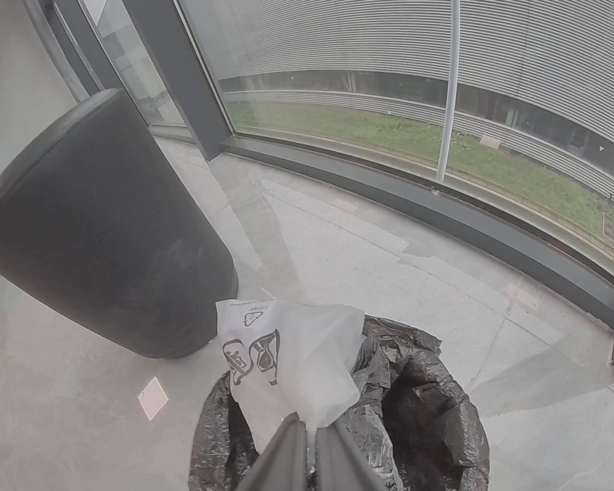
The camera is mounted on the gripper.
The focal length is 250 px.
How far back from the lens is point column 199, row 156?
1.109 metres
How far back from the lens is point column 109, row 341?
0.518 metres
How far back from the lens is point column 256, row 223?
0.683 metres
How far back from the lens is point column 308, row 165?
0.732 metres
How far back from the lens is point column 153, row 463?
0.310 metres
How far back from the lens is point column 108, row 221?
0.248 metres
